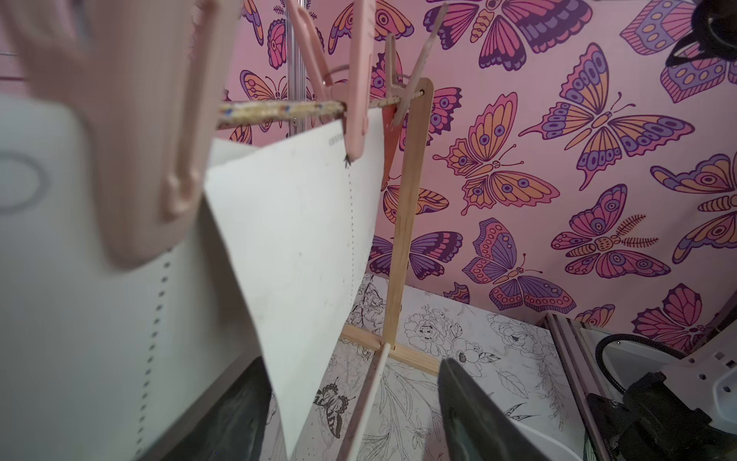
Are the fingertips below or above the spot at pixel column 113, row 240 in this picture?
Below
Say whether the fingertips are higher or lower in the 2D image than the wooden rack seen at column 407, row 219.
Lower
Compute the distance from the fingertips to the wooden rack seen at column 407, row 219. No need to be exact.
Roughly 12 inches
